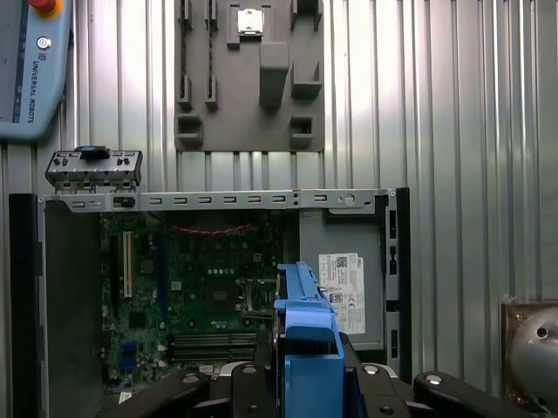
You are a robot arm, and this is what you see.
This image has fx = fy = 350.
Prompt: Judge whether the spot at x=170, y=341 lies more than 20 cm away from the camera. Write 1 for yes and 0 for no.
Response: 1

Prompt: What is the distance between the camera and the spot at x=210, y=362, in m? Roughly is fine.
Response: 0.46 m

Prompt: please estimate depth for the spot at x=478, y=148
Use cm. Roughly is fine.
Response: 50 cm

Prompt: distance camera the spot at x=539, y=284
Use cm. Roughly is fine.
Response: 50 cm

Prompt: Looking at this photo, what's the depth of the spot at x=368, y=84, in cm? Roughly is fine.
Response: 50 cm

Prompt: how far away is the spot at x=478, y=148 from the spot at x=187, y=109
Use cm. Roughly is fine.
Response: 42 cm

